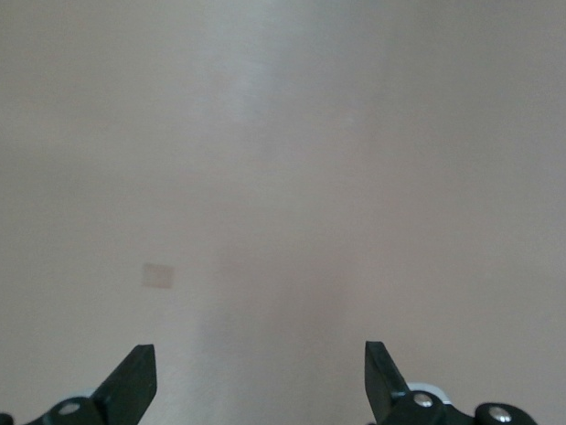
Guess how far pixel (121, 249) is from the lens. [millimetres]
About 340 mm.

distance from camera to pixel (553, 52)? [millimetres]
About 363 mm.

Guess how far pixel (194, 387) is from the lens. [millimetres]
About 352 mm.

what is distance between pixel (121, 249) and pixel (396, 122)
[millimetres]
About 298 mm.

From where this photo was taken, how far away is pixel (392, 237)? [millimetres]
About 360 mm.

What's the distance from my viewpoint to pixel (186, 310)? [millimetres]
About 348 mm.

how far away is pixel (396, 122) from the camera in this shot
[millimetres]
About 354 mm.

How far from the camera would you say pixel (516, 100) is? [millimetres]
About 363 mm.

